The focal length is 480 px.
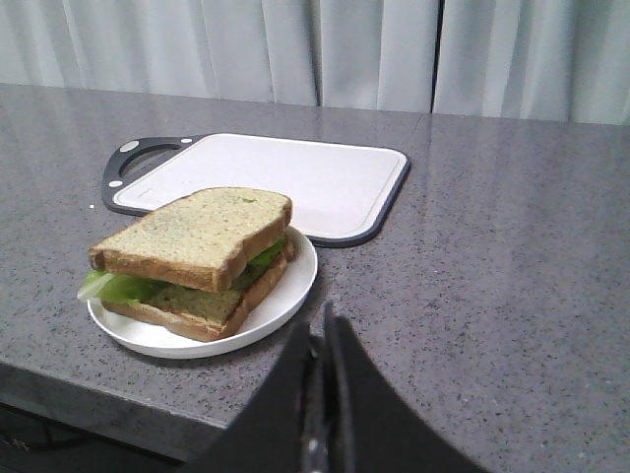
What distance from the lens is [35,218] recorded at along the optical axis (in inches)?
21.07

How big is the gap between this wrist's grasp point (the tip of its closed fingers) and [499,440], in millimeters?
210

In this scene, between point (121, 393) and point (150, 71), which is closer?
point (121, 393)

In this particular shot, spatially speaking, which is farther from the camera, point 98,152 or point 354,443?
point 98,152

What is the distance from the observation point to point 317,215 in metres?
0.499

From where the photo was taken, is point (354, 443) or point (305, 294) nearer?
point (354, 443)

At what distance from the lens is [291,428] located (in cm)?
7.1

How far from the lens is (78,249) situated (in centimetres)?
47.5

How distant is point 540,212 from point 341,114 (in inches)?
15.59

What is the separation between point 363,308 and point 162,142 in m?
0.438

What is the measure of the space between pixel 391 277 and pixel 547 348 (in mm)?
128

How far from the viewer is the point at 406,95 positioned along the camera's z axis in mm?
796

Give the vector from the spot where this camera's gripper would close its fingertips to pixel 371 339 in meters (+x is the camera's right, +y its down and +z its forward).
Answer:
(0.040, 0.050, 0.233)

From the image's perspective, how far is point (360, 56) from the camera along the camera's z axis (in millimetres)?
799

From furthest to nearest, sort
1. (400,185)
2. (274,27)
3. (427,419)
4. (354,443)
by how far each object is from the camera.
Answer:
1. (274,27)
2. (400,185)
3. (427,419)
4. (354,443)

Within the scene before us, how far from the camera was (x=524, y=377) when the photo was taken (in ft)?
1.033

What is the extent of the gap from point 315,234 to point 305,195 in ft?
0.278

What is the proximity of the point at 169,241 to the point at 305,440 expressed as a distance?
30.0cm

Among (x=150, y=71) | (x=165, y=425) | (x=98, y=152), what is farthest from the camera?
(x=150, y=71)

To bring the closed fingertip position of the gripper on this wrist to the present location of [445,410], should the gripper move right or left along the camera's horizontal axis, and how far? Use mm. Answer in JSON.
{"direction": "right", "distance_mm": 78}

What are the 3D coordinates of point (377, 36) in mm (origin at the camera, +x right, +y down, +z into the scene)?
(105, -301, 780)

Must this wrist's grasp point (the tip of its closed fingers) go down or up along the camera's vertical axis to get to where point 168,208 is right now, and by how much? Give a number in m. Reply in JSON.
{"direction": "up", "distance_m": 0.046}

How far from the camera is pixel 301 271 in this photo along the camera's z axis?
0.408m

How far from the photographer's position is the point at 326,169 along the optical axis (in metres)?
0.600

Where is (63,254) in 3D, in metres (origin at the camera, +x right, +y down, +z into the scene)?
(-0.238, 0.028, 0.467)

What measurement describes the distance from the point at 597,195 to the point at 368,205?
0.246 meters

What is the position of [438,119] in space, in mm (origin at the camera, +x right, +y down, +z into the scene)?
(199, -166, 766)
